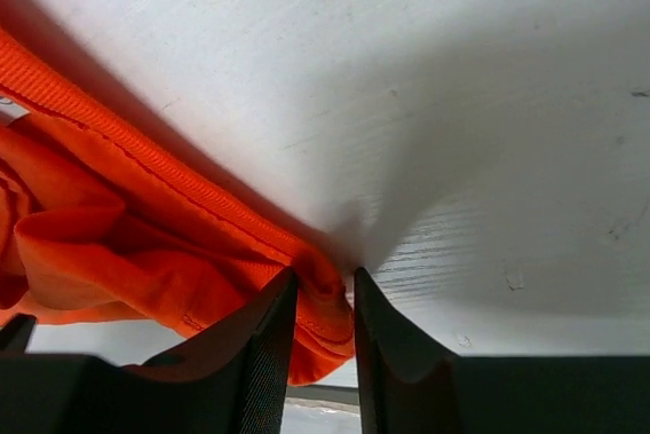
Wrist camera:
I need the approach-axis distance from the fingertips to the orange cloth at pixel (93, 242).

6 millimetres

Determine if the orange cloth at pixel (93, 242) is positioned left of the end effector.

yes

